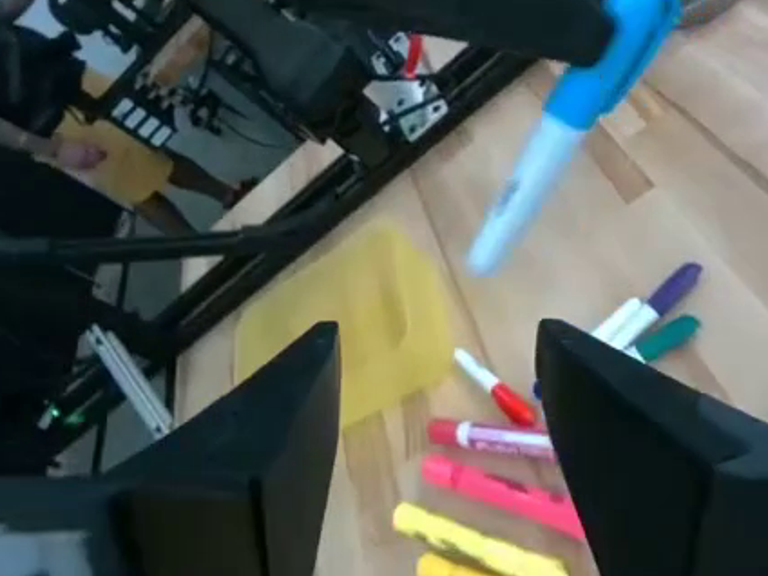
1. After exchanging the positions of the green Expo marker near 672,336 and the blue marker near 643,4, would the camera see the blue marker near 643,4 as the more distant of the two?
Yes.
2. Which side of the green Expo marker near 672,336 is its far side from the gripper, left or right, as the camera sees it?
Right.
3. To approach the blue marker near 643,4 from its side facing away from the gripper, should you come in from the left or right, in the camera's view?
Right.
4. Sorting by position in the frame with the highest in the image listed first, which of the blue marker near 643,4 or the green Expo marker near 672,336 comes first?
The blue marker.
